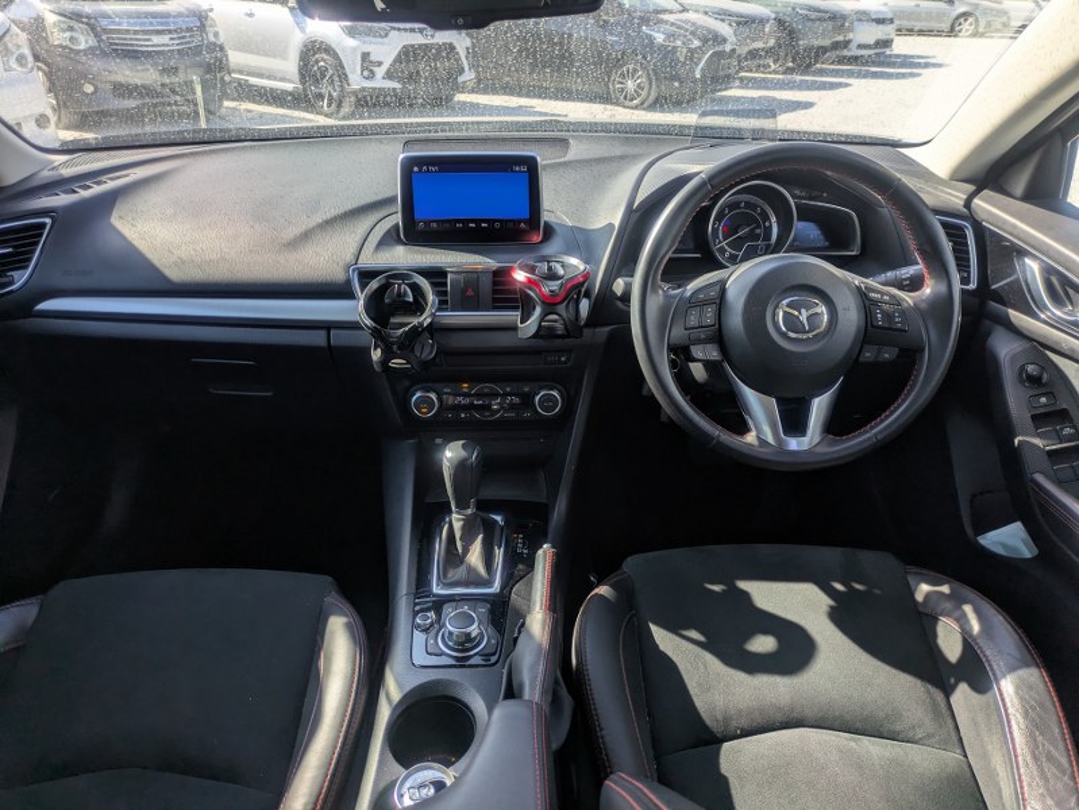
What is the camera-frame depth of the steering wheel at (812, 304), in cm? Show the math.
Opposite edges: (630, 306), (961, 306)
Real size across the view: about 38.3 cm
Size in pixels = 961 - 630 = 331 px
Focal length: about 780 px
Distance = focal length * real size / size in pixels = 780 * 38.3 / 331 = 90.3 cm
